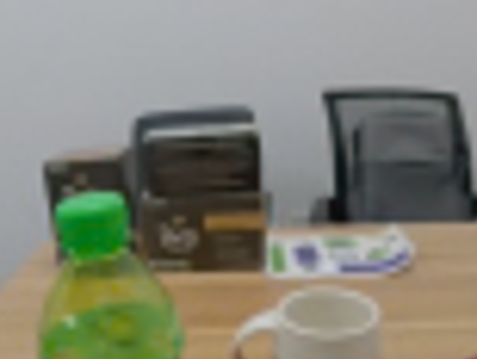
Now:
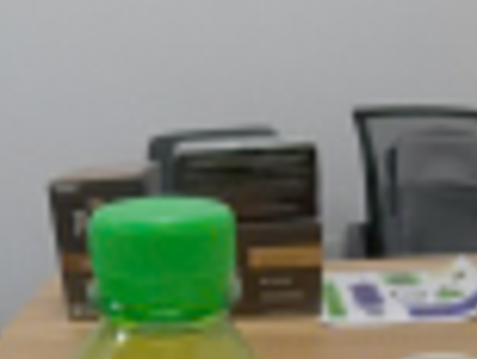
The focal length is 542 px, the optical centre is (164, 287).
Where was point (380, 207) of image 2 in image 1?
[347, 182]
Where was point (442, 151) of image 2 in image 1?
[406, 131]
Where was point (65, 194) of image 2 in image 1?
[56, 173]
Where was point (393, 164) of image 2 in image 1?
[357, 142]
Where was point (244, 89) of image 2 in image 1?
[226, 71]
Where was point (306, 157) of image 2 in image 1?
[250, 142]
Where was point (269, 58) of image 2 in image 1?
[249, 42]
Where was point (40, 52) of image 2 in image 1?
[34, 37]
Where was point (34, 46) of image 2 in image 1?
[28, 31]
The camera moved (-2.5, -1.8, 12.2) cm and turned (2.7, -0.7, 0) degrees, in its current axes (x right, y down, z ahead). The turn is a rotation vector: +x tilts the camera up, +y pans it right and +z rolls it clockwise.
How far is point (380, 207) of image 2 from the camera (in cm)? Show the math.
In image 1: (347, 182)
Lens distortion: too large to triangulate
Depth ~ 120.7 cm
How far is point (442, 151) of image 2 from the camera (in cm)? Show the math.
In image 1: (406, 131)
Lens distortion: too large to triangulate
Depth ~ 114.9 cm
